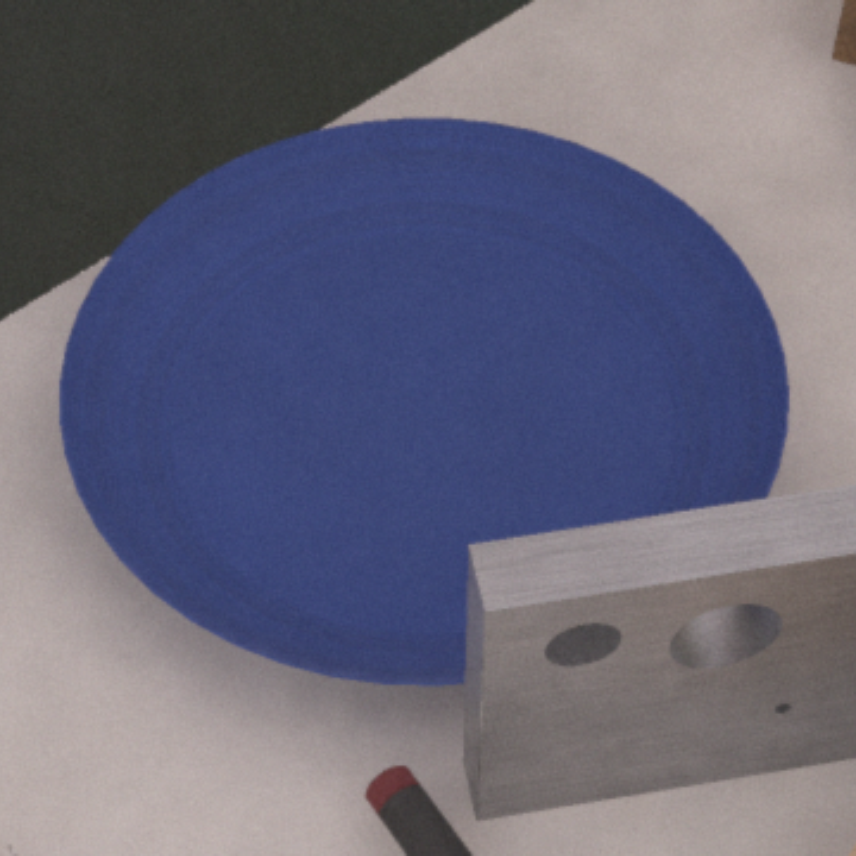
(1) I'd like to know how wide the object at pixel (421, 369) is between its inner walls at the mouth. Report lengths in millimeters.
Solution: Roughly 245 mm
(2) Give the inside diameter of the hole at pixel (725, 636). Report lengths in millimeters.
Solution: Roughly 32 mm
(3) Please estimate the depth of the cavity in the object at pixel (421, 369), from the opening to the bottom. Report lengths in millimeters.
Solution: Roughly 28 mm
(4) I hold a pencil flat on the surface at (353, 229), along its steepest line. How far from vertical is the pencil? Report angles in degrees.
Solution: Roughly 57 deg
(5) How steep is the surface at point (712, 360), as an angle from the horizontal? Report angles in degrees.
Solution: Roughly 36 deg
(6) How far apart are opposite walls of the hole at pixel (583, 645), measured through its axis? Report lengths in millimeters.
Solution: Roughly 21 mm
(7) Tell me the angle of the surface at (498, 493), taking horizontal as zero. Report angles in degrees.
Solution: Roughly 0 deg
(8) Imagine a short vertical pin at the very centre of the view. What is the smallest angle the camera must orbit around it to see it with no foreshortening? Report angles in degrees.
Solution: Roughly 52 deg
